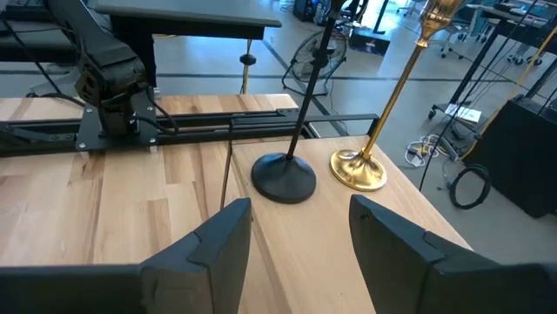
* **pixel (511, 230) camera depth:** 68.2 in.
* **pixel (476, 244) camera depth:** 63.0 in.
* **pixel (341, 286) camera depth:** 8.6 in.
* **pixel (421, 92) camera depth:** 126.4 in.
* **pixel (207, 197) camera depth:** 17.8 in.
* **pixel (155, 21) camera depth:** 27.0 in.
